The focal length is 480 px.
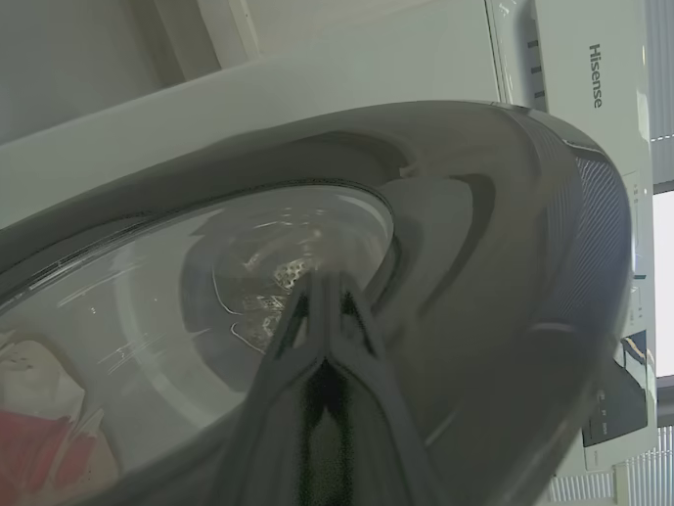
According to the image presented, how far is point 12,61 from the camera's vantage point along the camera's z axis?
71.2 centimetres

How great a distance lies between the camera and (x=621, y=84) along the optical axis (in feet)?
1.257

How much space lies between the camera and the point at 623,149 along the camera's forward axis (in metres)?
0.405

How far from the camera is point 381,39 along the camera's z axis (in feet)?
1.226

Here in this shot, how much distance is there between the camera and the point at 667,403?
1.682 m

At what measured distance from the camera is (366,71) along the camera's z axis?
1.264 ft

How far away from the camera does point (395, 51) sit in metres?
0.376
